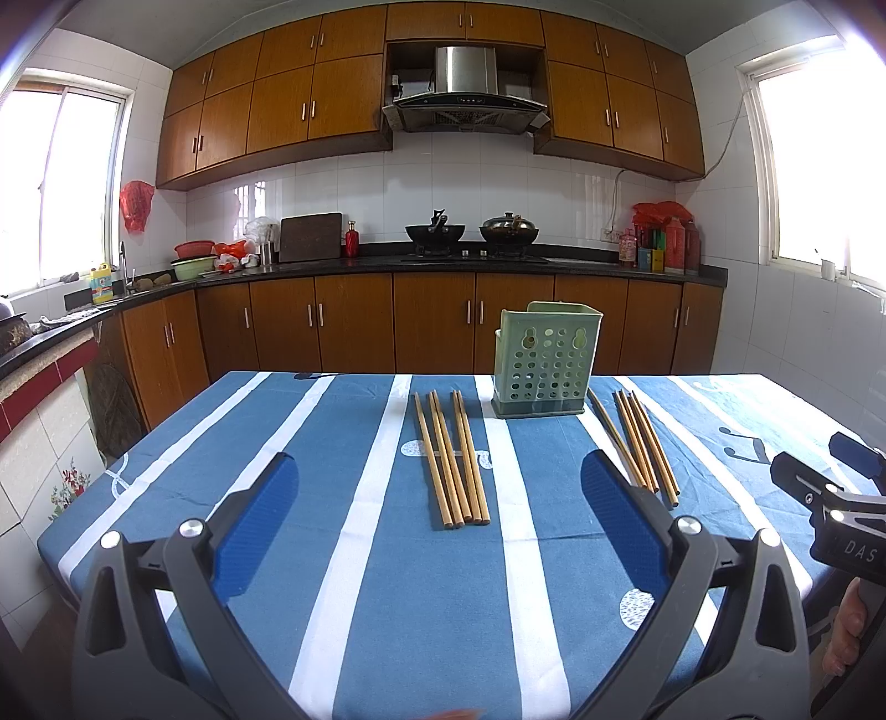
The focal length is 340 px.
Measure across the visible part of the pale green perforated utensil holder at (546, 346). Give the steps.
Real size: about 15.4 cm
Edges: (544, 416), (550, 302)
Size in the image = sqrt((550 - 544)^2 + (416 - 302)^2) = 114 px
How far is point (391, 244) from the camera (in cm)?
196.7
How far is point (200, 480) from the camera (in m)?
0.276
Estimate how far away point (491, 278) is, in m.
1.497
